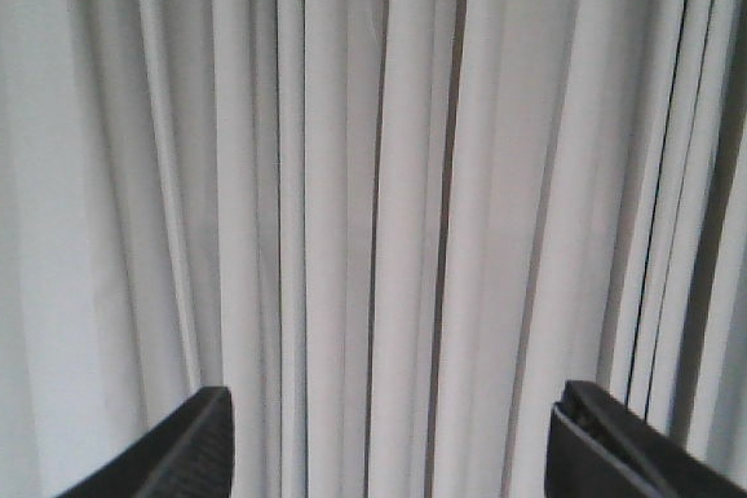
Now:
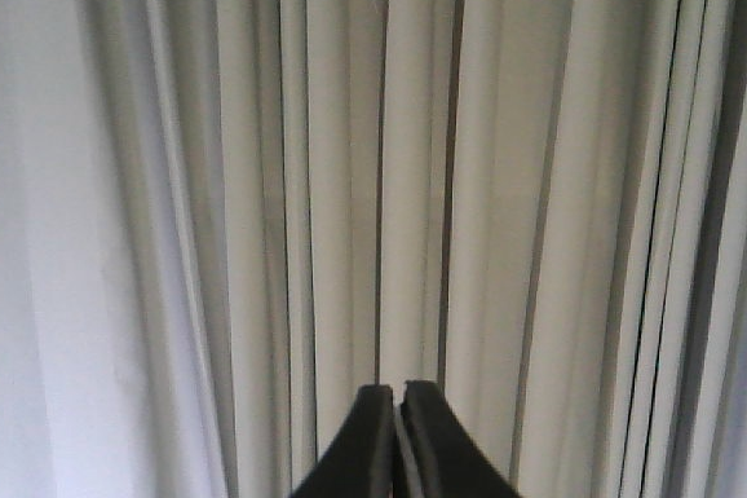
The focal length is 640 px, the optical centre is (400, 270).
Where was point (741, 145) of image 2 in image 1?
[742, 161]
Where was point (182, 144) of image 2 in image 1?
[175, 168]
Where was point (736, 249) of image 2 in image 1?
[736, 263]
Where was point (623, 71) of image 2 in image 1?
[622, 86]
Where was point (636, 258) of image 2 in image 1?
[636, 274]
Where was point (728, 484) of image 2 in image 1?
out of view
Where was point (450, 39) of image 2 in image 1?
[445, 56]
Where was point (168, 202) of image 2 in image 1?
[162, 226]
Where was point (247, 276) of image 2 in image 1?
[244, 298]
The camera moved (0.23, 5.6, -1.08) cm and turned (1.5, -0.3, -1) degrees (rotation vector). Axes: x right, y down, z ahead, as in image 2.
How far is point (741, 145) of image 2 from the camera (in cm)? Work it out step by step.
Match in image 1: (742, 161)
Lens distortion: small
With the camera's turn undone = (742, 161) rotated by (-1.5, 0.3, 1) degrees = (747, 184)
Shift in y = 184 - 145 = 39 px
Pixels from centre = 184 - 270 = -86 px
Depth = (focal length · move down - pixels from centre · move ahead) / shift = (640 · 5.6 - (-86) · (-1.08)) / 39 = (3584 - 92.88) / 39 = 3491.12 / 39 = 89.5 cm
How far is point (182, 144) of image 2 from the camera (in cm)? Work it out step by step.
Match in image 1: (175, 168)
Lens distortion: small
With the camera's turn undone = (175, 168) rotated by (-1.5, 0.3, 1) degrees = (181, 181)
Shift in y = 181 - 144 = 37 px
Pixels from centre = 181 - 270 = -89 px
Depth = (focal length · move down - pixels from centre · move ahead) / shift = (640 · 5.6 - (-89) · (-1.08)) / 37 = (3584 - 96.12) / 37 = 3487.88 / 37 = 94.3 cm
